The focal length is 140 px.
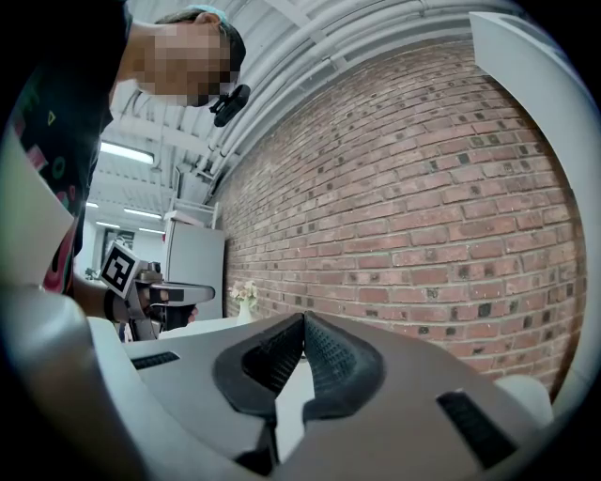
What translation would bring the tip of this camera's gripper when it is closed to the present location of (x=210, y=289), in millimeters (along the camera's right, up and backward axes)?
(-156, -37, -114)

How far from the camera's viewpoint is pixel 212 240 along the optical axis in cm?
131.4

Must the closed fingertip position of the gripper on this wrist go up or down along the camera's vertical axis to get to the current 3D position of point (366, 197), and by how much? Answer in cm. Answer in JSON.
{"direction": "up", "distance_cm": 22.2}

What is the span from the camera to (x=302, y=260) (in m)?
0.71

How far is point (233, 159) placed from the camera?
203.6 cm

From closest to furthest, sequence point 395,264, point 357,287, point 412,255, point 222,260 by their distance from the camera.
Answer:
point 412,255 → point 395,264 → point 357,287 → point 222,260

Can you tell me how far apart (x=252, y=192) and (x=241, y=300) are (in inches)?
38.91

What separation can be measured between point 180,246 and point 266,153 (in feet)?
3.94

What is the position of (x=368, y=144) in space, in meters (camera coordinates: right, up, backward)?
(0.310, 0.442, -0.546)

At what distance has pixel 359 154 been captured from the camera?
575 mm

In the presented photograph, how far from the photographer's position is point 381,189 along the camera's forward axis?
1.607ft

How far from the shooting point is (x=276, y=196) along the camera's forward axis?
972mm

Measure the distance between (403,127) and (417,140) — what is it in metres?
0.10

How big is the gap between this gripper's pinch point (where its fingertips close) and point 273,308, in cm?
81.2

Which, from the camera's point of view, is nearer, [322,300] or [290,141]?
[322,300]

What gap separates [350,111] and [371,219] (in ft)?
2.25

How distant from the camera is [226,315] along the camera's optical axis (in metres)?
1.32

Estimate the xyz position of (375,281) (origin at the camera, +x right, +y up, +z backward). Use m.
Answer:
(0.263, -0.150, -0.461)

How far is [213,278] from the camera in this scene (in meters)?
1.26

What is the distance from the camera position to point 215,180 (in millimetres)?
2249

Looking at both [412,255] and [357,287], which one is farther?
[357,287]

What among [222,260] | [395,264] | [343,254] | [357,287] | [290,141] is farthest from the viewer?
[222,260]

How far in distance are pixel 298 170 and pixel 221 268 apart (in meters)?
1.21

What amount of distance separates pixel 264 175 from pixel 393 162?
3.376 feet

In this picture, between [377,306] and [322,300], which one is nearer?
[377,306]

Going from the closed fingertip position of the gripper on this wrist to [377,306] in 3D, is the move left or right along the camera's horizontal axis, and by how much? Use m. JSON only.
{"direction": "right", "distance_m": 0.276}

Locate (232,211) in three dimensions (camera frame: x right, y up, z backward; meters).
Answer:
(-0.835, 0.335, -1.590)
